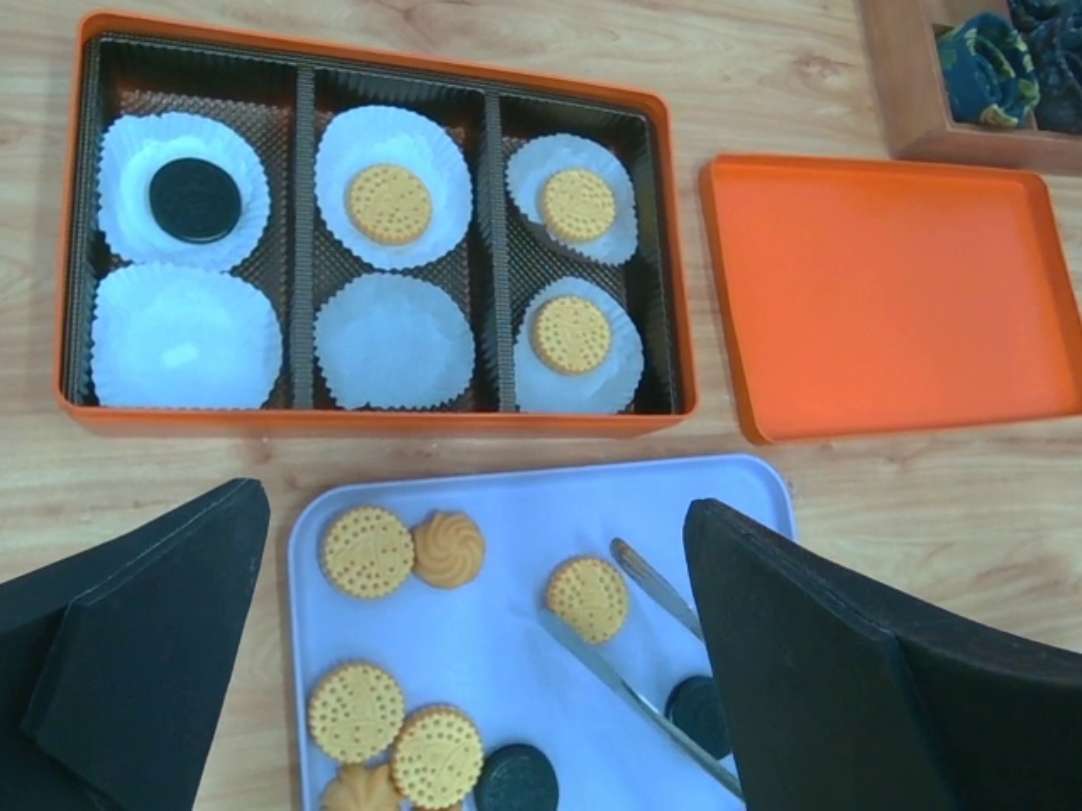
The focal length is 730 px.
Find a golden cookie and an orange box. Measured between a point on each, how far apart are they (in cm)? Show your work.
Golden cookie: pixel (354, 701), depth ≈ 36.2 cm
Orange box: pixel (270, 83), depth ≈ 39.2 cm
Offset across the image ≈ 32.5 cm
Depth offset = 39.2 - 36.2 = 3.0 cm
Distance = √(offset across the image² + depth offset²) = √(32.5² + 3.0²) = 32.6 cm
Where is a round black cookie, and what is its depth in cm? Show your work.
Pixel: (518, 777)
Edge pixels: (480, 777), (556, 777)
Apparent size = 556 - 480 = 76 px
Physical size ≈ 4.1 cm
Depth = focal length × physical size / apparent size = 730 × 4.1 / 76 = 39.4 cm
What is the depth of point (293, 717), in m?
0.366
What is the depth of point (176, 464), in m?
0.372
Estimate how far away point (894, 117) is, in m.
0.555
